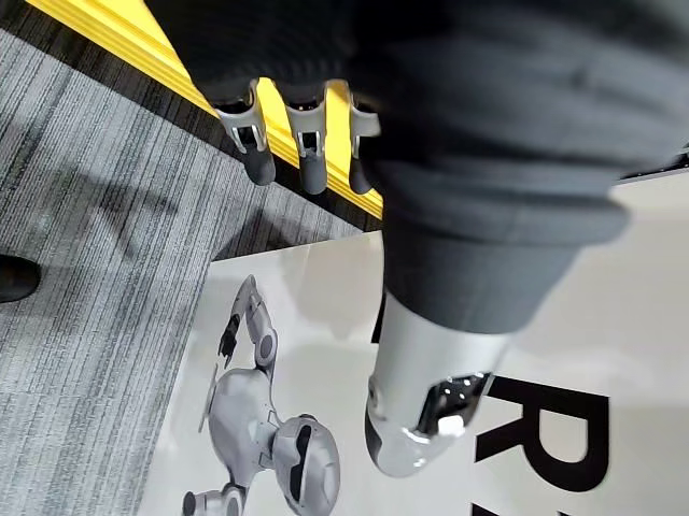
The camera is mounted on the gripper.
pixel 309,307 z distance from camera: 13.6 inches
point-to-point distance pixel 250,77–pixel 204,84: 0.5 inches
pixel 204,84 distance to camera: 3.3 inches
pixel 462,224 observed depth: 2.3 inches
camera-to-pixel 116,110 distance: 20.6 inches
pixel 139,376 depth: 20.1 inches
